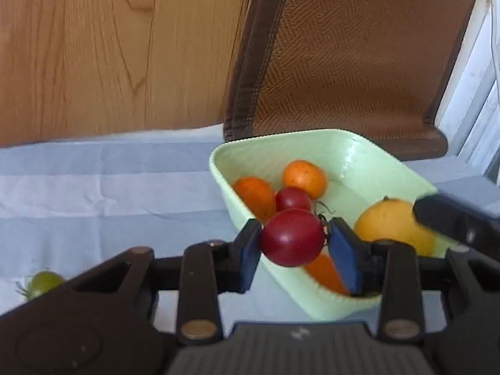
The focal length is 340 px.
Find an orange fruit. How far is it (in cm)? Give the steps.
Position in the image: (305, 176)
Endpoints: (284, 168), (326, 187)
Span in the image = sqrt((326 - 284)^2 + (187 - 168)^2) = 46 px
True span ≈ 4.0 cm
Distance from the camera = focal length * true span / span in the image = 340 * 4.0 / 46 = 29.6 cm
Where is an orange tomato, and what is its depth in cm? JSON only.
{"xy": [323, 272], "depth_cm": 21.1}
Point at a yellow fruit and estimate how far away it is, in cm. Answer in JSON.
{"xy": [387, 219], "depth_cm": 22.8}
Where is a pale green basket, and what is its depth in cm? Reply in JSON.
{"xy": [361, 172], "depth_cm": 34.4}
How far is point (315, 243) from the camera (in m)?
0.14
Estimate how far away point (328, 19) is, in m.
0.37
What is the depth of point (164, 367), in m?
0.05
